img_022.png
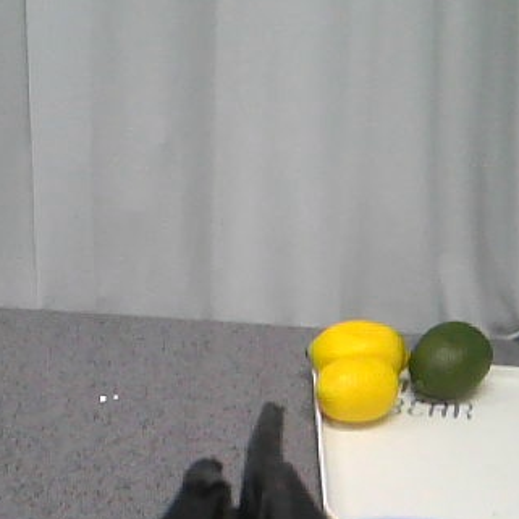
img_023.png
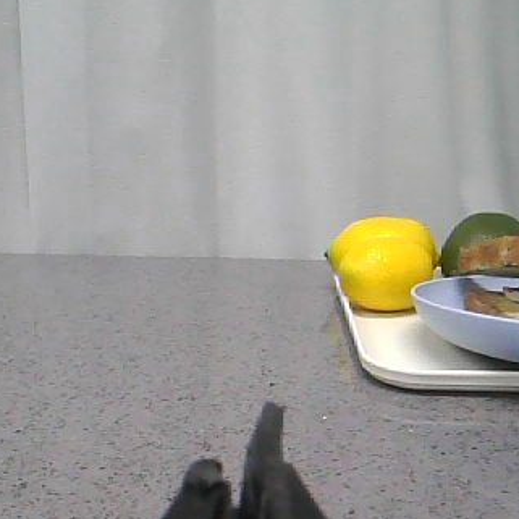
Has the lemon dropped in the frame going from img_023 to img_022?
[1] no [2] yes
2
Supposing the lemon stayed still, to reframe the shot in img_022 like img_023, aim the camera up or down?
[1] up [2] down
2
